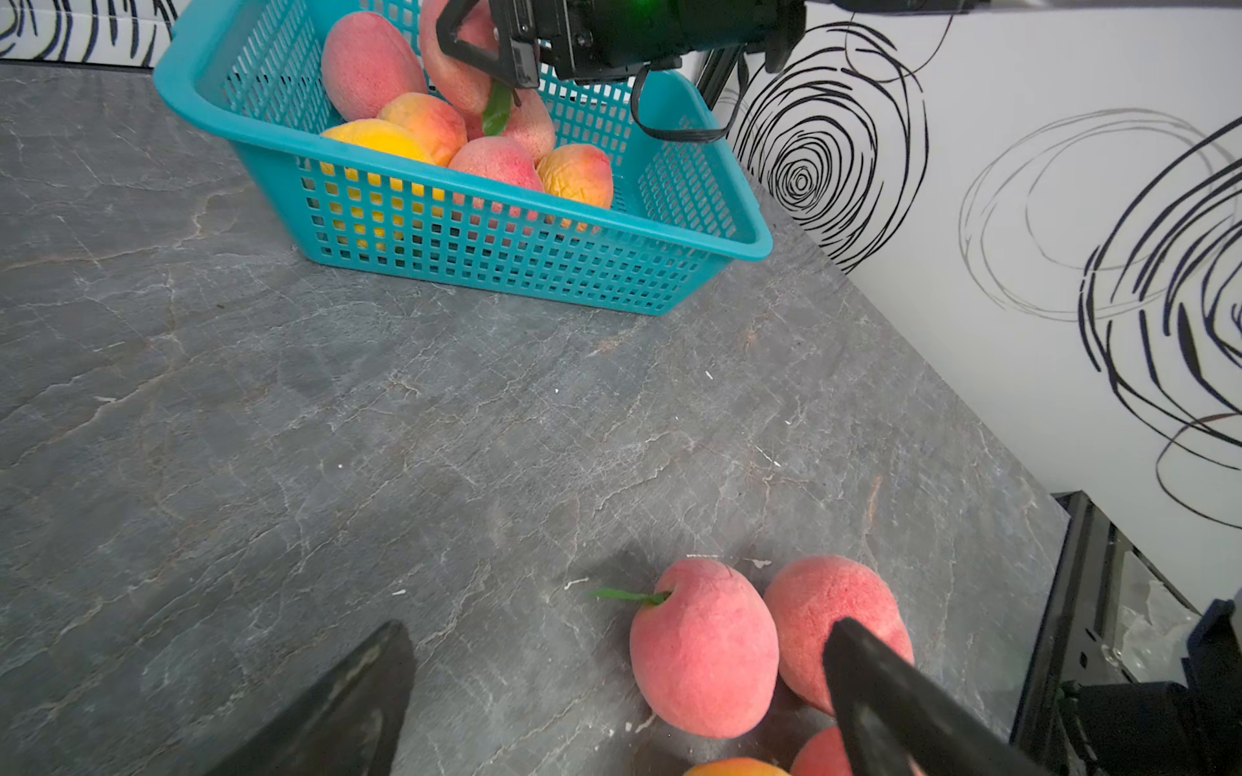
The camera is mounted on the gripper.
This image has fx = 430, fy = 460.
A gripper closing on the fruit at pixel (705, 656) needs an opening of about 0.069 m.
The turquoise basket at pixel (381, 214) and the pink-red toy peach at pixel (369, 66) are 0.149 m apart.
When the pink-red toy peach at pixel (369, 66) and the fruit at pixel (705, 656) are compared by distance to the camera, the closer is the fruit.
